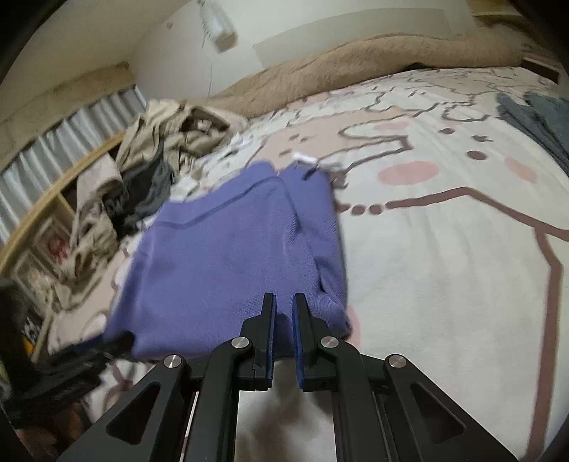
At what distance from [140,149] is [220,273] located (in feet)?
2.134

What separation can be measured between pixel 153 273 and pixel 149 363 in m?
0.084

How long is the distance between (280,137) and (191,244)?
37.8 centimetres

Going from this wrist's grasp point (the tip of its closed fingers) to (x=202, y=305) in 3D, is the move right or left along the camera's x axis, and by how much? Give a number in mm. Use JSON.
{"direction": "left", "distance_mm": 58}

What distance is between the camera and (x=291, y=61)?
32.08 inches

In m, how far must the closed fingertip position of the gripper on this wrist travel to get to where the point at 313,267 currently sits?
0.027

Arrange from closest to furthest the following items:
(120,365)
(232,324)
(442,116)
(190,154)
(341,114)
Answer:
(232,324)
(120,365)
(442,116)
(341,114)
(190,154)

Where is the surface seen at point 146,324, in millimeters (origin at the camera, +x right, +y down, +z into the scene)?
(-116, 67, 147)

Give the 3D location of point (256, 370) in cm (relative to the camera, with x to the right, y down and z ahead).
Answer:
(-1.0, 4.3, 6.7)

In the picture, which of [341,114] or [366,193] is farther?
[341,114]

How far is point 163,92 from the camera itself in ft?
3.462

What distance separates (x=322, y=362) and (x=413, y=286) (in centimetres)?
6.9

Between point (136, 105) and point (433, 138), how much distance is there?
66.63 inches

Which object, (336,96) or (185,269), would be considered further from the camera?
(336,96)

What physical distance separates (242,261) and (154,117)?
0.731 meters

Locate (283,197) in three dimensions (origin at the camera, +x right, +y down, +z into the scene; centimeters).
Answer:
(-0.2, -3.8, 17.8)

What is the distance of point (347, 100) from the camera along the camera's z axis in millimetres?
541

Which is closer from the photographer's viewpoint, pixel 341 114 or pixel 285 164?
pixel 285 164

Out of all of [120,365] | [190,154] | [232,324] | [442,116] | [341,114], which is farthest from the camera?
[190,154]

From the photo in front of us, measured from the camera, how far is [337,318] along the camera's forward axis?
10.6cm

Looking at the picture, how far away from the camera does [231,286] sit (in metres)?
0.140

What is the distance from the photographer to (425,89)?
374 mm

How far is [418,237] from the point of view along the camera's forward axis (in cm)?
12.5

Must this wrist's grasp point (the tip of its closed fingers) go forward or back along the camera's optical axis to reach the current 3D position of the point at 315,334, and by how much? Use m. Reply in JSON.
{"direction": "back", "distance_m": 0.049}

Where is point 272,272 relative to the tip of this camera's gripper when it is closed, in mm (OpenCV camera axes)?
(-10, -19, 6)

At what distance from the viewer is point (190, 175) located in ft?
1.668

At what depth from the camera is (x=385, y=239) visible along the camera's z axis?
0.449 feet
